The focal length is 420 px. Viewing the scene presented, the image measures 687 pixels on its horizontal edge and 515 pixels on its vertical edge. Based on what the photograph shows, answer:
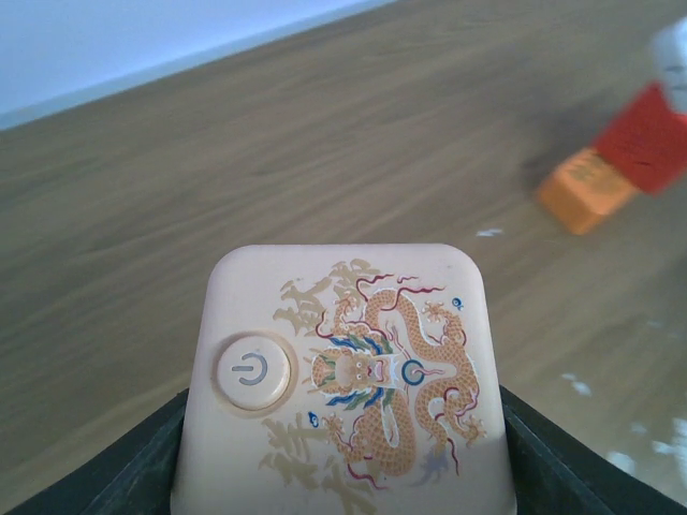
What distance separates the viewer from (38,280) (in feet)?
0.86

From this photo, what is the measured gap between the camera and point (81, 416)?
23.3cm

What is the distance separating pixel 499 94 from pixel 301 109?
0.618 feet

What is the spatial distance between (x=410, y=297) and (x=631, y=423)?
0.28 metres

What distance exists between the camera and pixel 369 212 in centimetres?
31.6

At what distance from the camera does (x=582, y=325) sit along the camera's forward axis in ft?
0.97

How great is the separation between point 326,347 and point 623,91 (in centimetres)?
48.2

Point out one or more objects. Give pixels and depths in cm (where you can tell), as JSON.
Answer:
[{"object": "socket strip", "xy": [349, 386], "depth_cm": 7.1}, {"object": "plug", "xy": [673, 60]}]

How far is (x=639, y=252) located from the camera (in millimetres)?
330

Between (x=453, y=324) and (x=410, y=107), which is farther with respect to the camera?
(x=410, y=107)

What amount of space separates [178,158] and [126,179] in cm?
4.0

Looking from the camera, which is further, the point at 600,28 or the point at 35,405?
the point at 600,28

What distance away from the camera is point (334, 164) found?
0.33m

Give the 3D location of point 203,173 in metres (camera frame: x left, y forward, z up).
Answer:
(0.104, 0.314, 0.066)

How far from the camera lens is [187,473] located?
2.68 inches

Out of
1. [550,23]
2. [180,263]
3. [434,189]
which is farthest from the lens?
[550,23]

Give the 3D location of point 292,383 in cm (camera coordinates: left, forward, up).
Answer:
(0.9, 7.2, -2.1)

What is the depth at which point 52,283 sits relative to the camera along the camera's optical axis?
264 mm
